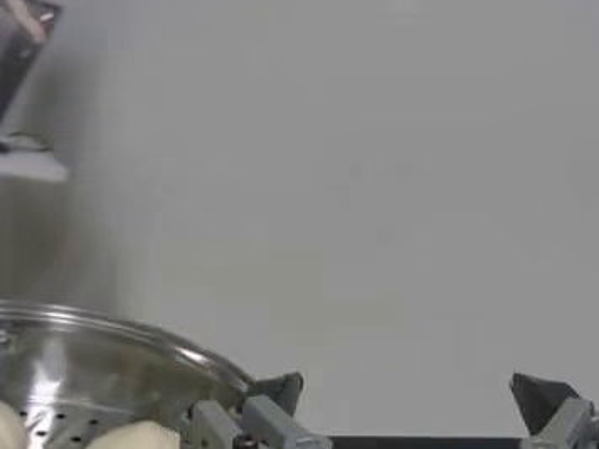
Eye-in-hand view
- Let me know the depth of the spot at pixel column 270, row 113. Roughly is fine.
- 73 cm.
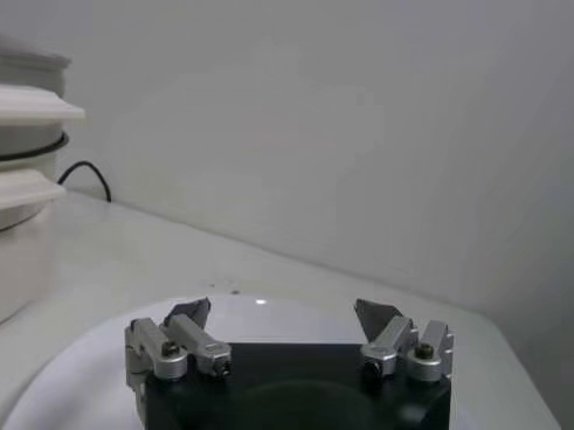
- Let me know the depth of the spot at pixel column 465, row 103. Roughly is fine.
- 48 cm.
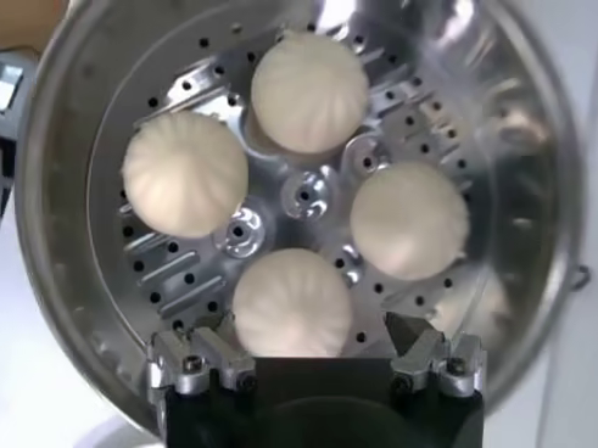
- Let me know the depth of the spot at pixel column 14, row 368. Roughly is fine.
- 38 cm.
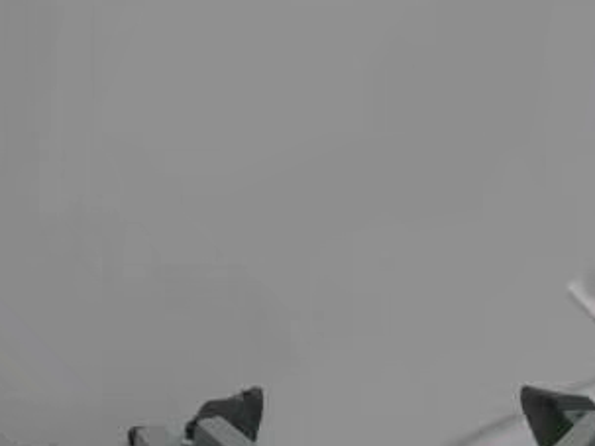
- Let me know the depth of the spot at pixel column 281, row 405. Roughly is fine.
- 73 cm.
